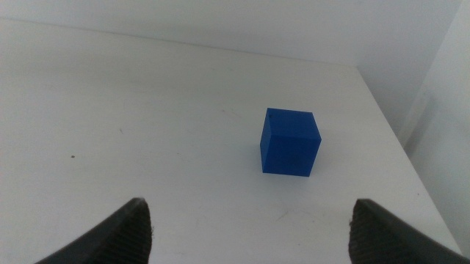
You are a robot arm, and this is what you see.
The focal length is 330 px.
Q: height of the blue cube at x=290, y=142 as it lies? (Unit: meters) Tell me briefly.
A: I'd say 0.055 meters.
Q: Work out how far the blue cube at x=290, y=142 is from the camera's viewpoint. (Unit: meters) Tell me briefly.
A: I'd say 0.332 meters.
